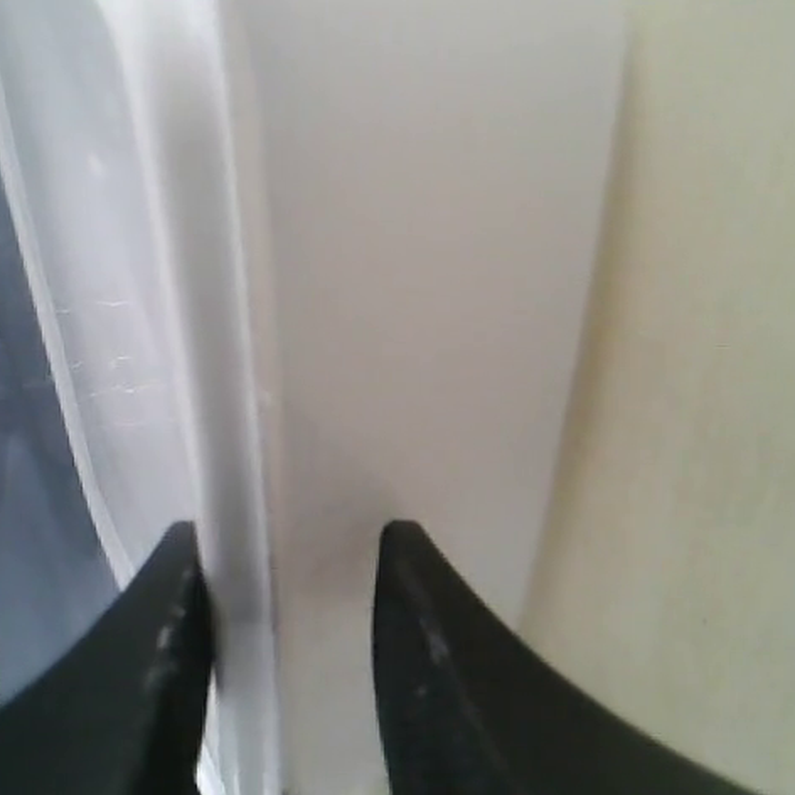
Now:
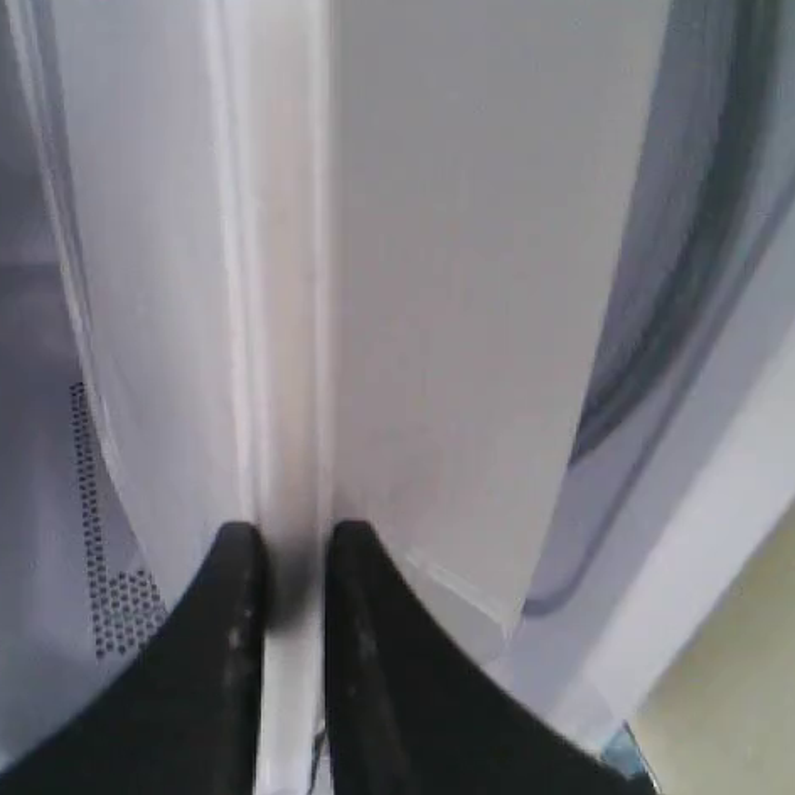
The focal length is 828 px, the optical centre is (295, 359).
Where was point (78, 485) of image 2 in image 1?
out of view
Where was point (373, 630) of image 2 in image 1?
on the gripper
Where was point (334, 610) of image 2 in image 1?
on the gripper
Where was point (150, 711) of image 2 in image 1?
on the gripper
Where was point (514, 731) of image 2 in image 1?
on the gripper
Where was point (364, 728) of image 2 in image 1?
on the gripper
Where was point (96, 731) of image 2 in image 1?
on the gripper
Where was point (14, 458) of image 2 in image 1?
out of view
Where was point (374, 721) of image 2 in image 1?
on the gripper
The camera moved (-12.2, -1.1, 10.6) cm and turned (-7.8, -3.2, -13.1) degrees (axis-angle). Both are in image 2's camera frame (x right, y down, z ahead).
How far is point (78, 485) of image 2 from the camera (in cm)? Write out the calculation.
Match in image 1: out of view, so can't triangulate
Depth by eye ≈ 31.3 cm
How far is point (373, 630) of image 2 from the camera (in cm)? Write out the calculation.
Match in image 1: it moves with the camera, so can't triangulate
Depth by eye ≈ 8.5 cm
